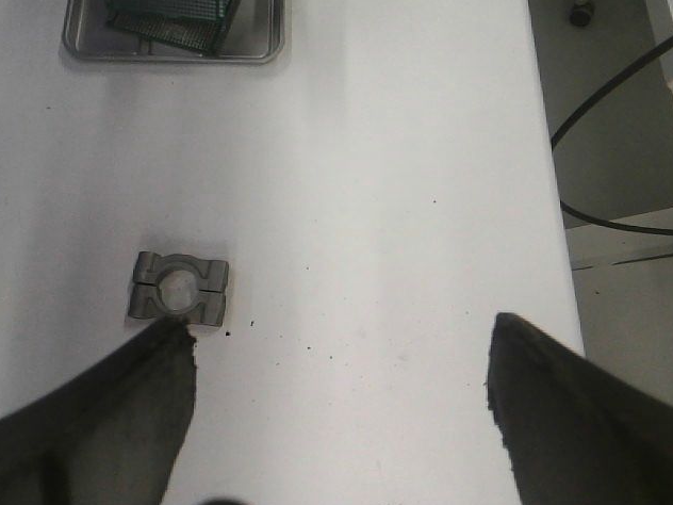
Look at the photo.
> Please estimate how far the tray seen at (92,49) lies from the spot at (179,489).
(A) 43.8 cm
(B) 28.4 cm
B
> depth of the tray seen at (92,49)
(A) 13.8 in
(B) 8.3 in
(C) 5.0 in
A
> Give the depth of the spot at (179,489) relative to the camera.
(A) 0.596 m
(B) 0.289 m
B
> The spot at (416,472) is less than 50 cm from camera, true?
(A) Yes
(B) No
A
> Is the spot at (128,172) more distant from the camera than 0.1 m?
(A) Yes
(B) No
A
